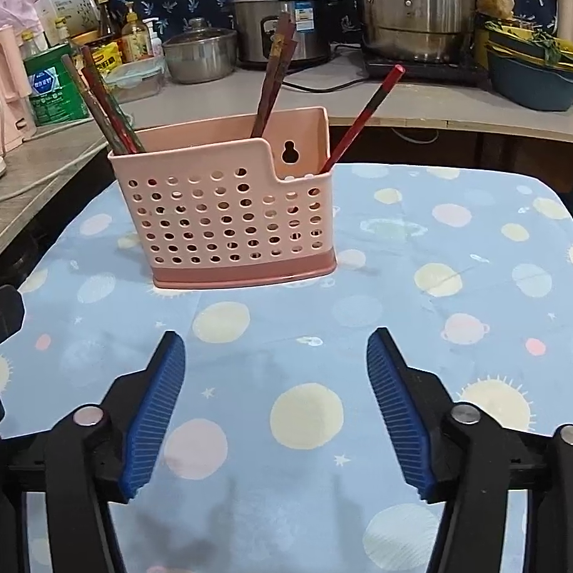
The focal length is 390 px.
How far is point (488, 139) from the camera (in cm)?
69.0
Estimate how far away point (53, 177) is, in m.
0.483
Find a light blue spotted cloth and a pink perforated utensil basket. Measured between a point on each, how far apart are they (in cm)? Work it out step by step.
Light blue spotted cloth: pixel (278, 518), depth ≈ 20.0 cm
Pink perforated utensil basket: pixel (219, 211), depth ≈ 32.3 cm
Difference in the image plane ≈ 20.7 cm
Depth difference = 32.3 - 20.0 = 12.3 cm
Straight-line distance = √(difference in the image plane² + depth difference²) = √(20.7² + 12.3²) = 24.1 cm
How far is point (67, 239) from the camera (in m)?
0.468
